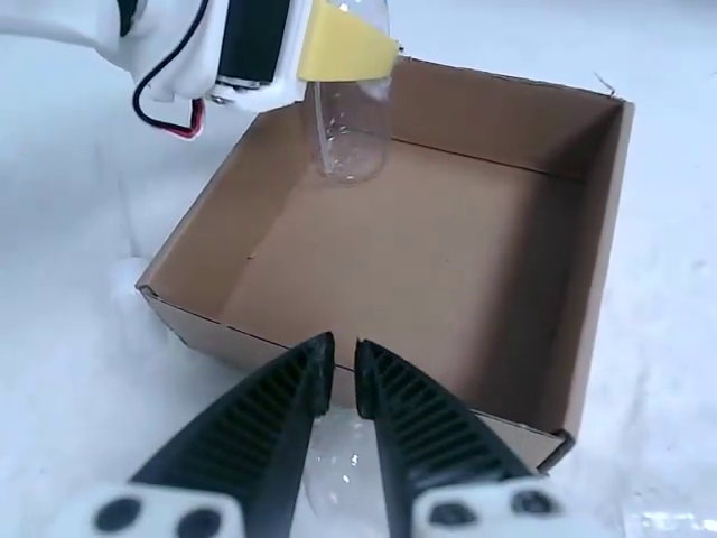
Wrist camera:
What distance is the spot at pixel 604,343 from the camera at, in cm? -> I'd say 22.4 centimetres.
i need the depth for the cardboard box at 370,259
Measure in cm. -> The depth is 25.3 centimetres.
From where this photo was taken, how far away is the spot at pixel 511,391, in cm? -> The depth is 21.5 centimetres.
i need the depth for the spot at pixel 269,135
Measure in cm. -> 24.4 centimetres, roughly.
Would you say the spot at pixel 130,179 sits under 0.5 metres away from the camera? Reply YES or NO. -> YES
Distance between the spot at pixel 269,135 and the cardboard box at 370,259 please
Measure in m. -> It comes to 0.078 metres.
